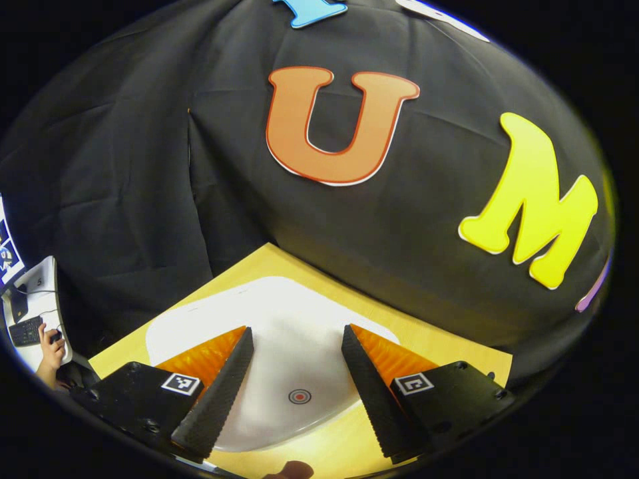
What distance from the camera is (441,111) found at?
0.830ft

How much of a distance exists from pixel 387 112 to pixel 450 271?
0.357 metres

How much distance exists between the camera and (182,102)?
0.438 m

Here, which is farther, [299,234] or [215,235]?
[215,235]

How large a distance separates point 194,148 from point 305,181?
0.417 meters

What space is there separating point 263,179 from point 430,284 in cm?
45.4

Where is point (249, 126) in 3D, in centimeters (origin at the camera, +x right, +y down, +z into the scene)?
(-16.0, -30.7, 41.8)

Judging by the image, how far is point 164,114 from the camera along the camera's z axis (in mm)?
439

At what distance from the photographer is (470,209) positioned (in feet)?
0.984

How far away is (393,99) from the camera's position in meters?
0.279

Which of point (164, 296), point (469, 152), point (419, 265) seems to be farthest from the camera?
point (164, 296)

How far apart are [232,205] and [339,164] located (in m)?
0.360

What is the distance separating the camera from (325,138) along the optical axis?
0.365m

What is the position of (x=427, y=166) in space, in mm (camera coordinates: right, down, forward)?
(185, -140, 309)

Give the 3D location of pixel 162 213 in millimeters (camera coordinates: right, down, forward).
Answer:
(-587, -118, 640)

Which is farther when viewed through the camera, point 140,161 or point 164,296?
point 164,296

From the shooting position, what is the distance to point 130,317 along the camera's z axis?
2.023 feet

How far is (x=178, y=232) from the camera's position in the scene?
699 millimetres

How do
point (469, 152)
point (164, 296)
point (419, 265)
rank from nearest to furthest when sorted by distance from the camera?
point (469, 152)
point (419, 265)
point (164, 296)

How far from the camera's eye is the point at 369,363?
96 mm

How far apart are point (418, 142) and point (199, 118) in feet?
1.920

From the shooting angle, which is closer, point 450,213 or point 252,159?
point 450,213

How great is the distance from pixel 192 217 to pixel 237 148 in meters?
0.382
